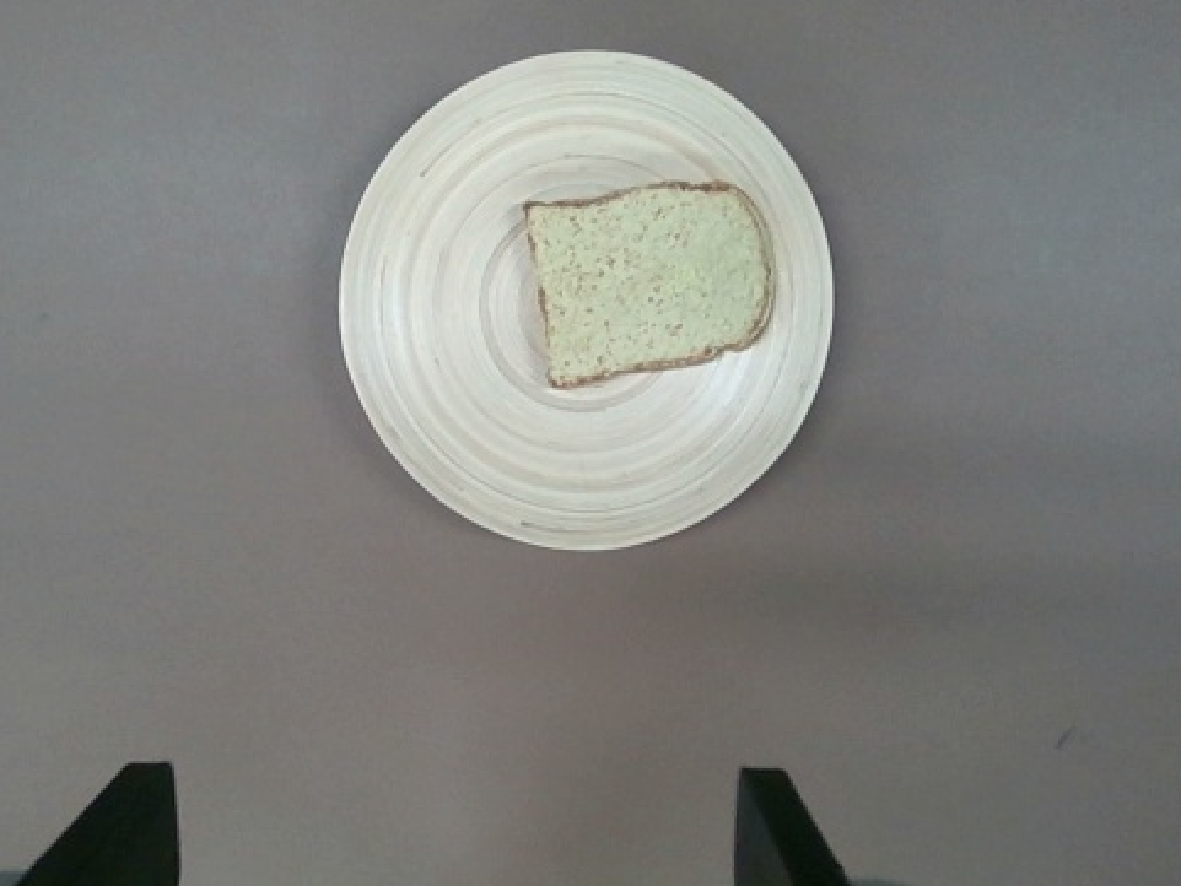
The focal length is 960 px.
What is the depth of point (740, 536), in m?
0.65
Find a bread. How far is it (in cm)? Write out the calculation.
Pixel: (651, 276)
Edges: (538, 296), (771, 261)
Apparent size = √((771 − 538)² + (296 − 261)²) = 236 px
Real size ≈ 14.4 cm
Depth = focal length × real size / apparent size = 960 × 14.4 / 236 = 58.6 cm
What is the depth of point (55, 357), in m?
0.65
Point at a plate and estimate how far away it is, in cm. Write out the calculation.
Pixel: (615, 465)
Edges: (585, 52), (585, 548)
Apparent size = 548 − 52 = 496 px
Real size ≈ 30.7 cm
Depth = focal length × real size / apparent size = 960 × 30.7 / 496 = 59.4 cm
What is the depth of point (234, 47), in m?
0.61
